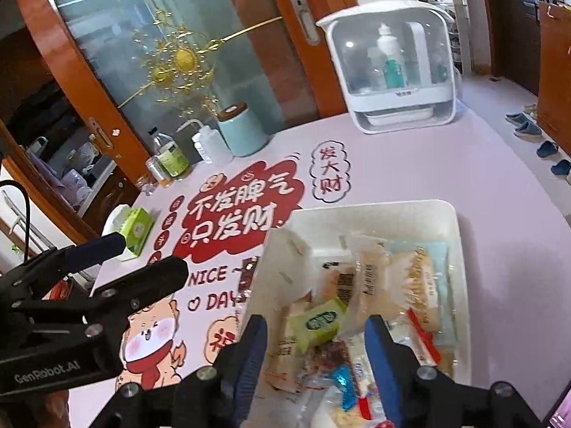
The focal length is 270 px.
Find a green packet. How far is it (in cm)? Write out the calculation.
Pixel: (315, 326)
Opposite edges: (294, 335), (343, 315)
Size in pixels = √((343 − 294)² + (335 − 315)²) = 53 px
Actual size ≈ 5.9 cm
Distance = focal length × actual size / size in pixels = 270 × 5.9 / 53 = 30.1 cm
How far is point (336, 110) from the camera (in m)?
0.711
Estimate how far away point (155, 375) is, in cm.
38.1
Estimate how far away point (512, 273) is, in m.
0.304
